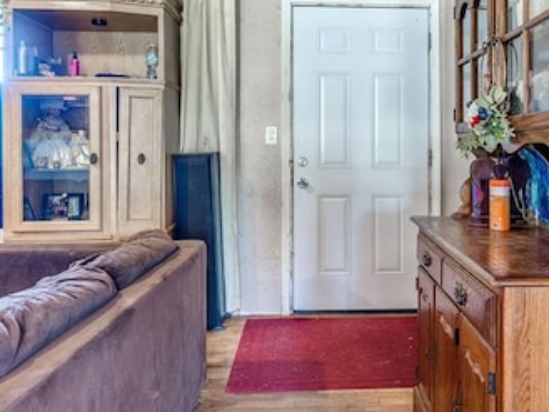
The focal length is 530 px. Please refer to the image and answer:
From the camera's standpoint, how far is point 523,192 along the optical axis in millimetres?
2013

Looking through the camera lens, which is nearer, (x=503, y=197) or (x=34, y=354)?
(x=34, y=354)

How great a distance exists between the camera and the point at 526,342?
1.16 m

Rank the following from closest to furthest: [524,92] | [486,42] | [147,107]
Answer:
[524,92] < [486,42] < [147,107]

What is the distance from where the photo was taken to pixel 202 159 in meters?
3.25

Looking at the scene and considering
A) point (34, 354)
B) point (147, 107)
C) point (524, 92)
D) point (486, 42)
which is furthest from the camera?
point (147, 107)

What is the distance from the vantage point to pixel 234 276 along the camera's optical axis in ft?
11.6

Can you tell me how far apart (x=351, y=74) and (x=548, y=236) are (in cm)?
203

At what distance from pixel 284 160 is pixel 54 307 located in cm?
239

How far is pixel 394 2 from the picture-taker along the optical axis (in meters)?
3.36

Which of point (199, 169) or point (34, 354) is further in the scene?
point (199, 169)

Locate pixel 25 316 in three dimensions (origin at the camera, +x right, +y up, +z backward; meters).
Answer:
(-0.50, -0.22, -1.14)

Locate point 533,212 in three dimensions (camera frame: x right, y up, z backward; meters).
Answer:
(0.98, -0.02, -1.94)

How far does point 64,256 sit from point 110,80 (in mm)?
1109

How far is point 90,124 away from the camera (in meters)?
3.04

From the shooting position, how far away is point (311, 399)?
7.91 feet

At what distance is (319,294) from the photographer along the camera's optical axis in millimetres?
3564

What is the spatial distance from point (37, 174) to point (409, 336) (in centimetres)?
233

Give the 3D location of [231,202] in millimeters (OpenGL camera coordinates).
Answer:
(-269, 28, -3479)

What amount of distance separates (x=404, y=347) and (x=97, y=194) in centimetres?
192

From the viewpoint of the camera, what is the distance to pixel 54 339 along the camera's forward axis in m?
1.20

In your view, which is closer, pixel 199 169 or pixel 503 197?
pixel 503 197

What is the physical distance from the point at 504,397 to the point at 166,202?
7.71ft
